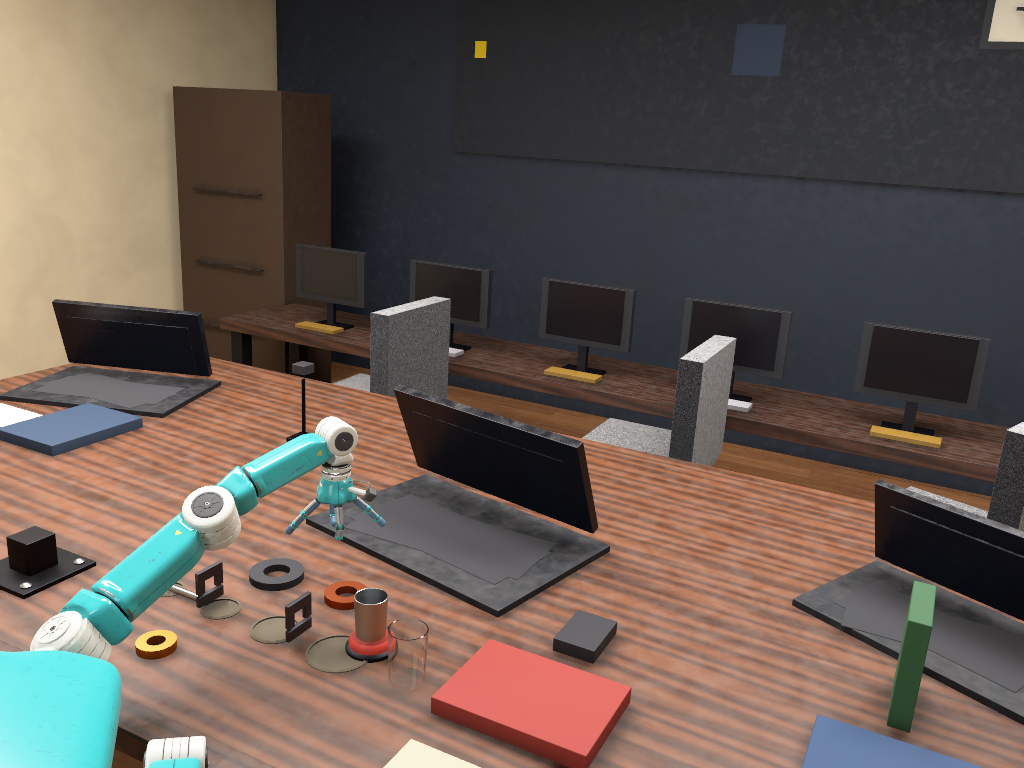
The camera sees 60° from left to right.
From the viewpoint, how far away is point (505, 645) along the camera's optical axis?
1743 millimetres

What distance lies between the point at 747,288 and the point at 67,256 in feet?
12.908

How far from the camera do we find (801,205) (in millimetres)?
4902

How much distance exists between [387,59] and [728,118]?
2.346m

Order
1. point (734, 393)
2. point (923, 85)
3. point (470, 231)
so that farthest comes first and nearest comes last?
point (470, 231), point (923, 85), point (734, 393)

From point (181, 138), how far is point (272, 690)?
4636 millimetres

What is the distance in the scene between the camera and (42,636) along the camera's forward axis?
4.695ft

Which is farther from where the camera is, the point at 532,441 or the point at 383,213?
the point at 383,213

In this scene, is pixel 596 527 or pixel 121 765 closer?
pixel 596 527

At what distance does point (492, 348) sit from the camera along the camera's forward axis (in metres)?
4.624

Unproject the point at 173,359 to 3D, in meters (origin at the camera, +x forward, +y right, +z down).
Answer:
(3.327, -1.273, -0.092)

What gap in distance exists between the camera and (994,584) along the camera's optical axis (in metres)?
1.938

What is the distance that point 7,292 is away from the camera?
4811 millimetres

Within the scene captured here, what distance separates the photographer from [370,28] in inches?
232.09

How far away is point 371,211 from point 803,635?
16.172 feet

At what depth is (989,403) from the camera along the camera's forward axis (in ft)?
15.398

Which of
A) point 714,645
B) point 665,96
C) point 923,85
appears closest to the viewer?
point 714,645

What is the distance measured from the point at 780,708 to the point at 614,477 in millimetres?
1127

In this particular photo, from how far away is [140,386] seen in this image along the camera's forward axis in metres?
3.268

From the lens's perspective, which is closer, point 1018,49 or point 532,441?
point 532,441

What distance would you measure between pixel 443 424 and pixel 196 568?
27.54 inches

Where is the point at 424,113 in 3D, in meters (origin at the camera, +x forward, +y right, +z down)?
(5.852, -0.579, -1.790)

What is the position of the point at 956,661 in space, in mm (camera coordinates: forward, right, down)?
(1805, 907, 566)
